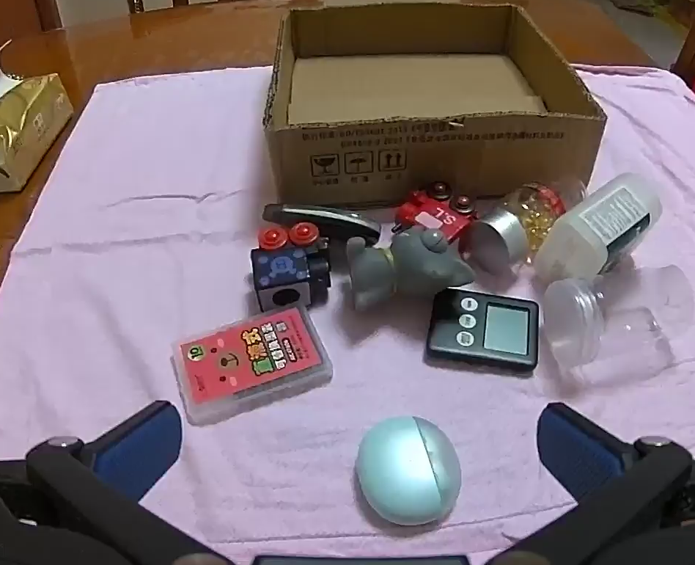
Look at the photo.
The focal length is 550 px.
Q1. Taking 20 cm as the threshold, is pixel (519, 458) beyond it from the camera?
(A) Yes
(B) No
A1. (A)

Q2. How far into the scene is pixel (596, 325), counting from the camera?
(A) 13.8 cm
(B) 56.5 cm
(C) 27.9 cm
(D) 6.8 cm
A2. (C)

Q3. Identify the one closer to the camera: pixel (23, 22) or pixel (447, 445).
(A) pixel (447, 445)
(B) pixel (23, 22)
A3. (A)

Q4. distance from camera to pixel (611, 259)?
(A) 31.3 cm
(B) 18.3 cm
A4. (A)

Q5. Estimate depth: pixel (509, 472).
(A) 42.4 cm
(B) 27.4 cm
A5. (B)

